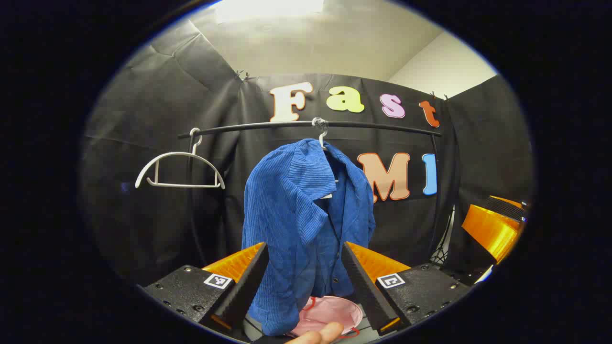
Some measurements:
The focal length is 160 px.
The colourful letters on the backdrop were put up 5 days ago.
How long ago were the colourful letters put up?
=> 5 days ago
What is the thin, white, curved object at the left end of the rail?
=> An empty clothes hanger
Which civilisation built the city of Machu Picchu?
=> The Inca civilisation built Machu Picchu.
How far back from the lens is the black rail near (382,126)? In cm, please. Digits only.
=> 39.4
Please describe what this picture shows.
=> A robotic gripper faces a blue jacket hanging on a rail beside an empty white hanger, in front of a black backdrop decorated with colourful letters, with a pink item lying below.
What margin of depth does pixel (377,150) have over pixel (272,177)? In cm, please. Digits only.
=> 47.8
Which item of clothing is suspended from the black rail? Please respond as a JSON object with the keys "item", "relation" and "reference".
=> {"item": "blue jacket", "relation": "hanging from", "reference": "black rail"}
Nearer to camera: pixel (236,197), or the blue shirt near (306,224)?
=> blue shirt near (306,224)
